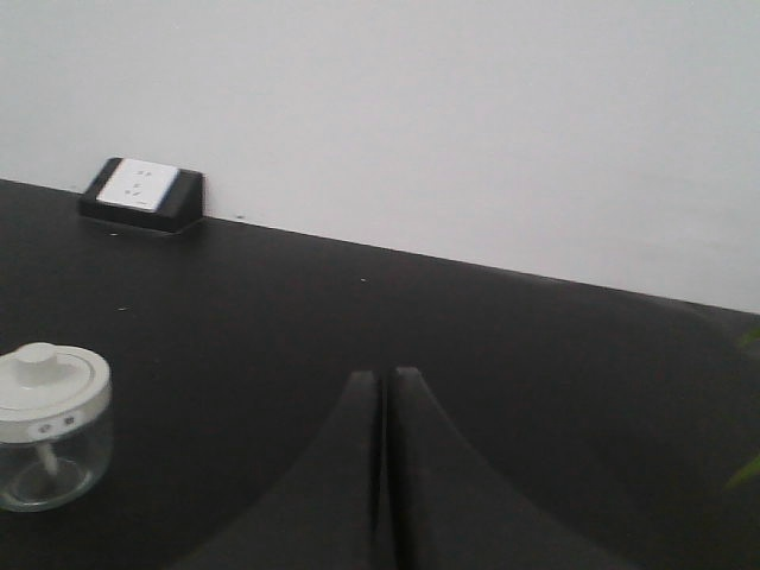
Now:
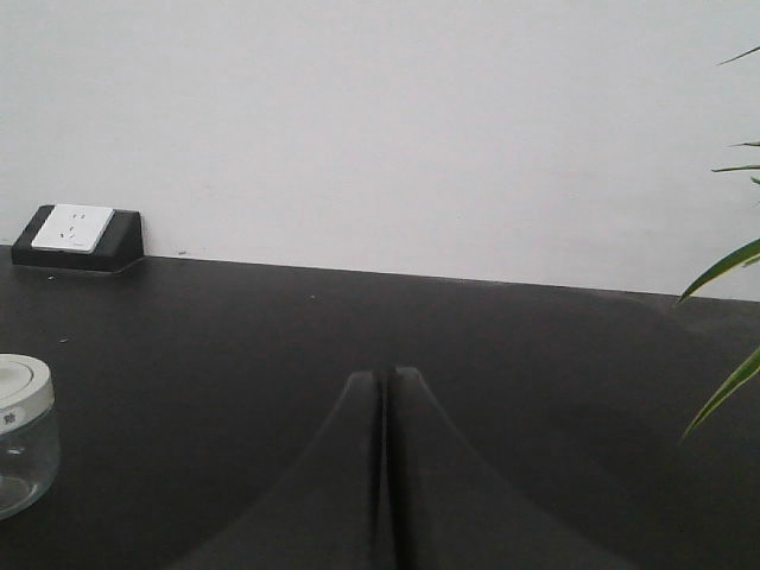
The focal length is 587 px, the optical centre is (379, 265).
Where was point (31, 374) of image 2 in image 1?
[91, 372]
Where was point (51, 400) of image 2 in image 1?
[108, 400]
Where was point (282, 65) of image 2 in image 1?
[352, 37]
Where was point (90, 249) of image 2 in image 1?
[153, 209]
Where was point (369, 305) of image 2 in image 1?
[418, 295]
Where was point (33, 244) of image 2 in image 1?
[100, 198]
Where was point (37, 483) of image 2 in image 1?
[90, 471]
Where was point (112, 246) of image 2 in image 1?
[174, 207]
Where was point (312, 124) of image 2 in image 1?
[378, 100]
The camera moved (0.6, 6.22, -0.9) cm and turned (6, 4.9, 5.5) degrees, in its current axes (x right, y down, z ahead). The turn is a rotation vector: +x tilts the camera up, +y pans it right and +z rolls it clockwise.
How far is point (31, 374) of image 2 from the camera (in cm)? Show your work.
Match in image 1: (91, 372)
Lens distortion: small
With the camera's turn undone = (91, 372) rotated by (-6, -4.9, -5.5) degrees = (32, 476)
Parallax in y = 476 - 374 = 102 px
Pixels from centre = 476 - 265 = 211 px
Depth = (focal length · move down - pixels from centre · move ahead) / parallax = (587 · 6.22 - 211 · (-0.9)) / 102 = (3651.14 - (-189.9)) / 102 = 3841.04 / 102 = 37.7 cm
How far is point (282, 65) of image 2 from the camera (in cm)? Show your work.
Match in image 1: (352, 37)
Lens distortion: small
With the camera's turn undone = (352, 37) rotated by (-6, -4.9, -5.5) degrees = (285, 109)
Parallax in y = 109 - 65 = 44 px
Pixels from centre = 109 - 265 = -156 px
Depth = (focal length · move down - pixels from centre · move ahead) / parallax = (587 · 6.22 - (-156) · (-0.9)) / 44 = (3651.14 - 140.4) / 44 = 3510.74 / 44 = 79.8 cm
